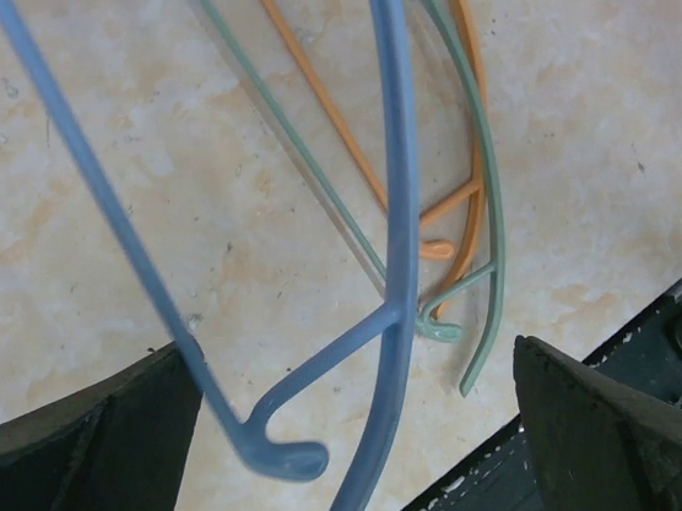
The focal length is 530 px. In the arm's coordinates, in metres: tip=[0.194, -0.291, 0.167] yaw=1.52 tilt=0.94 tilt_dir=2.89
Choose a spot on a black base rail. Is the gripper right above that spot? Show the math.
Black base rail: at (633, 370)
Going straight down, the gripper lands at: (285, 328)
Offset right in the image ≈ 0.243 m
Offset up in the image ≈ -0.032 m
Image right, in the arm's axes = (cos(yaw), sin(yaw)) = (cos(1.52), sin(1.52)) = (0.051, 0.999)
Image up, in the arm's axes = (-sin(yaw), cos(yaw)) = (-0.999, 0.051)
Move = offset right × image right + offset up × image up = 0.243 × (0.051, 0.999) + (-0.032) × (-0.999, 0.051) = (0.044, 0.241) m
Goal = tip + move = (0.194, -0.291) + (0.044, 0.241) = (0.238, -0.050) m
Length of the move = √(0.044² + 0.241²) = 0.245 m
Lined up (within 0.02 m)? 0.245 ≥ 0.02, so no
